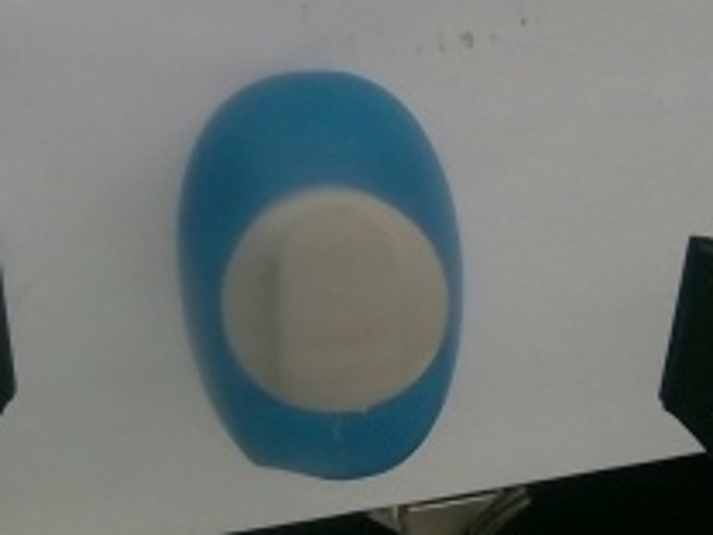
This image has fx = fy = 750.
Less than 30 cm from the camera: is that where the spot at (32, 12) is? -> yes
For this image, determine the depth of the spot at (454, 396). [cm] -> 29.3 cm
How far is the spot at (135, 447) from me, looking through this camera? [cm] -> 27.7 cm
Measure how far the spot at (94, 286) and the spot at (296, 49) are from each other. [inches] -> 4.4 in
